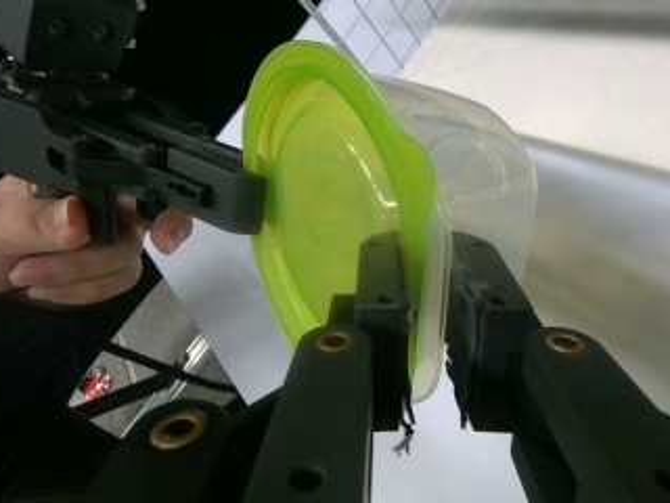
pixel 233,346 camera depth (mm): 365
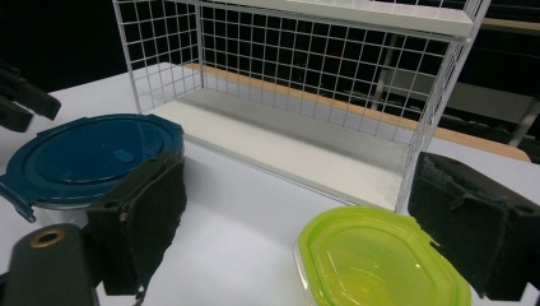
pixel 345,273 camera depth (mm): 182
